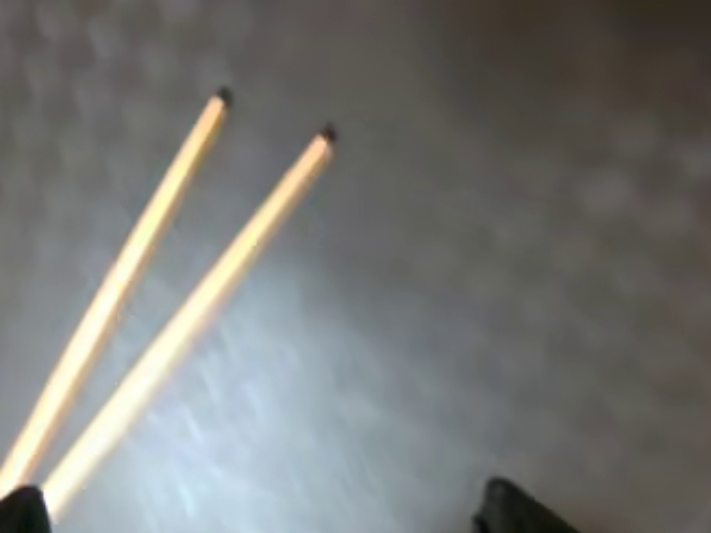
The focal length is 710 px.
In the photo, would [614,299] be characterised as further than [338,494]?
No

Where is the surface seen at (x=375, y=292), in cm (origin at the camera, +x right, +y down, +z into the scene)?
(0.5, 0.8, 21.9)

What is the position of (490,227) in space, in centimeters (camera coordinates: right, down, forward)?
(3.8, -1.1, 21.2)

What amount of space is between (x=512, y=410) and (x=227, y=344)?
9.1 centimetres

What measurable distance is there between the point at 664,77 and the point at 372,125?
0.077m

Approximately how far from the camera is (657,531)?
22.8cm

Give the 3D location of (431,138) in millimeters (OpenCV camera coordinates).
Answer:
(21, -37, 208)

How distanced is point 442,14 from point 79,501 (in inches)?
8.02

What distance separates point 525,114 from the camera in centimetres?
20.5

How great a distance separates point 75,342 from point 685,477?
0.646 ft

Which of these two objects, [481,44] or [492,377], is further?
[492,377]

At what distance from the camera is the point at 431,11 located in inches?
7.90

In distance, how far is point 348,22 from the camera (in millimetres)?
203

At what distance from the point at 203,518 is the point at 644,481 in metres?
0.143

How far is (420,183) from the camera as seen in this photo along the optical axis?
211 millimetres

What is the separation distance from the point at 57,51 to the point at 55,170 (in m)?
0.037

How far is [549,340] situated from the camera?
0.716 feet

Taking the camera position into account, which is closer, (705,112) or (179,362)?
(705,112)

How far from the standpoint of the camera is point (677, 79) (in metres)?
0.200

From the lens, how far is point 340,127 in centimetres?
20.9

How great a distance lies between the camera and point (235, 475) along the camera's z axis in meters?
0.237
